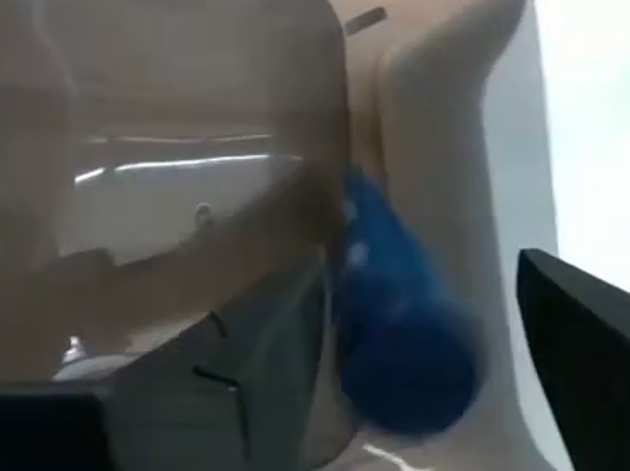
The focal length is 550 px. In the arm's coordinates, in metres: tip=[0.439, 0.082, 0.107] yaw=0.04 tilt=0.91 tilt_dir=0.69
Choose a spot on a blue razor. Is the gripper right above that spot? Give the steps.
Blue razor: pixel (394, 321)
Going straight down, the gripper lands at: (203, 265)
Gap right in the picture ≈ 0.000 m
Gap up in the picture ≈ -0.011 m
Picture right, in the arm's axes = (cos(yaw), sin(yaw)) = (cos(0.04), sin(0.04)) = (0.999, 0.040)
Picture up, in the arm's axes = (-sin(yaw), cos(yaw)) = (-0.040, 0.999)
Move = gap right · picture right + gap up · picture up = 0.000 · (0.999, 0.040) + (-0.011) · (-0.040, 0.999) = (0.000, -0.011) m
Goal = tip + move = (0.439, 0.082) + (0.000, -0.011) = (0.439, 0.071) m
Distance to move = √(0.000² + (-0.011)²) = 0.011 m
Lined up (within 0.02 m)? 0.011 < 0.02, so yes
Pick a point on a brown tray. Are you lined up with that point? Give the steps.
Brown tray: pixel (151, 186)
Going straight down, the gripper lands at: (203, 265)
Gap right in the picture ≈ -0.018 m
Gap up in the picture ≈ 0.024 m
Picture right, in the arm's axes = (cos(yaw), sin(yaw)) = (cos(0.04), sin(0.04)) = (0.999, 0.040)
Picture up, in the arm's axes = (-sin(yaw), cos(yaw)) = (-0.040, 0.999)
Move = gap right · picture right + gap up · picture up = -0.018 · (0.999, 0.040) + 0.024 · (-0.040, 0.999) = (-0.019, 0.023) m
Goal = tip + move = (0.439, 0.082) + (-0.019, 0.023) = (0.420, 0.105) m
Distance to move = √((-0.019)² + 0.023²) = 0.030 m
Lined up (within 0.02 m)? 0.030 ≥ 0.02, so no
